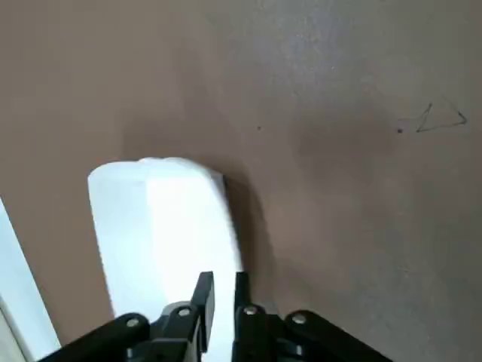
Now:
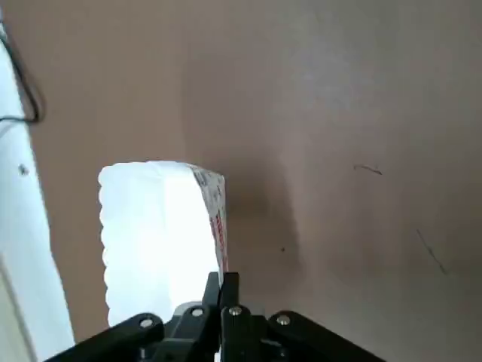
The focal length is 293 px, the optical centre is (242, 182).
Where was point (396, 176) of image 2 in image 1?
out of view
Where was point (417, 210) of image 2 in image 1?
out of view
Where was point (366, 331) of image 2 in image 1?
[332, 37]
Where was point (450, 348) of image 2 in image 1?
out of view
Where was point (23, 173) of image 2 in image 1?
out of view
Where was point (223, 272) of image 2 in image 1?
on the gripper
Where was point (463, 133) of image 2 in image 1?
out of view
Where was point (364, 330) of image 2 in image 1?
[329, 38]
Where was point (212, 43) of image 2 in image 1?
out of view
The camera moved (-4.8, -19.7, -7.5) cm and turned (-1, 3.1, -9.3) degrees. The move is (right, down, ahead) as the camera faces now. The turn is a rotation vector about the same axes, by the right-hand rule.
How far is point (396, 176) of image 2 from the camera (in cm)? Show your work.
Match in image 1: out of view, so can't triangulate
Depth ≈ 21.1 cm
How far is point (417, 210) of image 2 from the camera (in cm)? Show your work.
Match in image 1: out of view, so can't triangulate
Depth ≈ 21.0 cm
